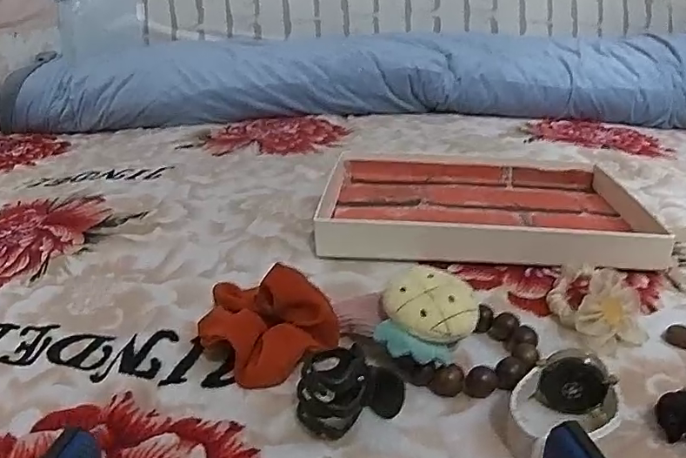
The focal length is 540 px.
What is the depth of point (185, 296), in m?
0.42
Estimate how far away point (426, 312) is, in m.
0.32
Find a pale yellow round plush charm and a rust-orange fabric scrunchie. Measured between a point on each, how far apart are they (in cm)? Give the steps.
Pale yellow round plush charm: pixel (427, 309), depth ≈ 31.9 cm
Rust-orange fabric scrunchie: pixel (271, 326), depth ≈ 34.1 cm
Gap in the image plane ≈ 9.6 cm
Depth gap = 34.1 - 31.9 = 2.2 cm
Distance = √(gap in the image plane² + depth gap²) = √(9.6² + 2.2²) = 9.8 cm
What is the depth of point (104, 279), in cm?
45.4
